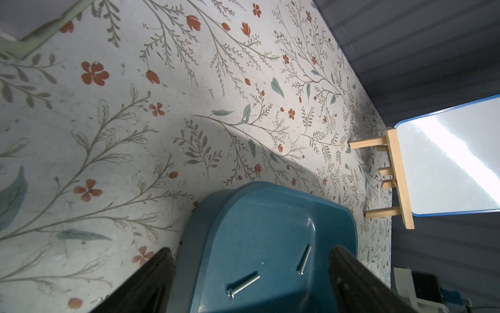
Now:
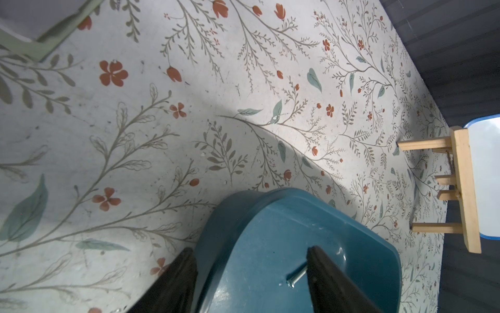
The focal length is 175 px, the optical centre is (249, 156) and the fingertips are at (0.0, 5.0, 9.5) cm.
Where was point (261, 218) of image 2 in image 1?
[236, 210]
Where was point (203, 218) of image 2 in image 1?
[182, 208]
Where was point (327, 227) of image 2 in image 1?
[295, 204]
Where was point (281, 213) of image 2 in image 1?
[254, 202]
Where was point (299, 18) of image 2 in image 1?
[262, 35]
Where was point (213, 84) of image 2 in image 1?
[188, 87]
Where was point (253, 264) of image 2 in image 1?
[236, 252]
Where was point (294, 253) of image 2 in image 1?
[271, 233]
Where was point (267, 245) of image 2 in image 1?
[245, 233]
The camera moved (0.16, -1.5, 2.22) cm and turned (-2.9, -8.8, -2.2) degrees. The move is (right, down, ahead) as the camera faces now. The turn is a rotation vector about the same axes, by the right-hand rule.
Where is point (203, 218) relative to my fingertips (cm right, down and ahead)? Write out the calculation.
Same point in image 1: (182, 208)
Lens distortion: small
Corrected for the turn = (182, 208) rotated by (2.9, 8.8, 2.2) degrees = (210, 194)
Disparity in y = 194 − 218 = -24 px
Pixels from centre = 194 − 156 = 38 px
Depth = (focal length × move down − pixels from centre × move ahead) / disparity = (175 × (-1.5) − 38 × 2.22) / (-24) = (-262.5 − 84.36) / (-24) = -346.86 / (-24) = 14.5 cm
Right of the camera ≈ -3.8 cm
Down from the camera ≈ 4.8 cm
Offset = (right, down, depth) − fingertips = (-3.8, 4.8, 14.5) − (0.0, 5.0, 9.5) = (-3.8, -0.2, 5.0) cm
Would the fingertips close on that exact spot? no
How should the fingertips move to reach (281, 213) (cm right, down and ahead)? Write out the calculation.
Same point in image 1: (254, 202)
Lens distortion: small
Corrected for the turn = (254, 202) rotated by (2.9, 8.8, 2.2) degrees = (279, 194)
Disparity in y = 194 − 213 = -19 px
Pixels from centre = 194 − 156 = 38 px
Depth = (focal length × move down − pixels from centre × move ahead) / disparity = (175 × (-1.5) − 38 × 2.22) / (-19) = (-262.5 − 84.36) / (-19) = -346.86 / (-19) = 18.3 cm
Right of the camera ≈ 3.4 cm
Down from the camera ≈ 5.5 cm
Offset = (right, down, depth) − fingertips = (3.4, 5.5, 18.3) − (0.0, 5.0, 9.5) = (3.4, 0.5, 8.8) cm
Would the fingertips close on that exact spot? no
